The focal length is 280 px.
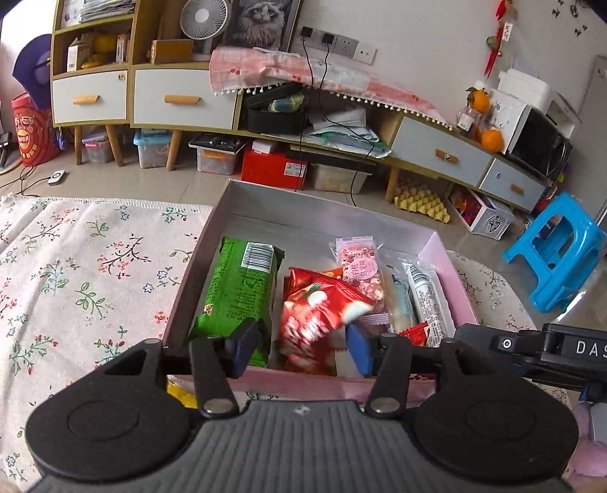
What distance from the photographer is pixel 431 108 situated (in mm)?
855

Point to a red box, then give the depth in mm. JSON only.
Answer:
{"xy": [274, 167], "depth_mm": 952}

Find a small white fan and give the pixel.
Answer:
[199,18]

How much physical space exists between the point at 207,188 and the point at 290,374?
883 mm

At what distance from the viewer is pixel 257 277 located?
0.640 feet

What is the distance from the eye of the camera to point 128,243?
0.242m

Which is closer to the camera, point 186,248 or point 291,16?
point 186,248

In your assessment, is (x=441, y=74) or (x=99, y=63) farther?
(x=441, y=74)

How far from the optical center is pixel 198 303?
19.1 cm

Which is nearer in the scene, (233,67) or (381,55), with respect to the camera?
(233,67)

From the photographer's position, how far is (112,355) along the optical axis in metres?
0.164

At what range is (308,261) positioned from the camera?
287 millimetres

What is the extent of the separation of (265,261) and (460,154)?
1063mm

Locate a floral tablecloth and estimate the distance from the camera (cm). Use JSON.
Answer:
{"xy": [87, 288], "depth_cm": 19.4}

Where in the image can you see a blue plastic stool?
(561,247)

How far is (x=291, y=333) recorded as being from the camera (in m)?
0.190

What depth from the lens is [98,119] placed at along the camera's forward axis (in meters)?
0.730

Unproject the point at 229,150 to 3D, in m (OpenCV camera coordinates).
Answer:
(-0.239, -0.357, 0.877)

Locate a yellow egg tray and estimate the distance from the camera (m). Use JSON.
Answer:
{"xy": [421, 199], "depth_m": 1.167}

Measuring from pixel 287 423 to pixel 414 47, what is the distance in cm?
131.8

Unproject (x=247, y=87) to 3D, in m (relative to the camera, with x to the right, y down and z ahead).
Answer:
(-0.163, -0.524, 0.745)

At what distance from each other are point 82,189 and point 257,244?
0.958 meters

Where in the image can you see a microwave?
[535, 140]
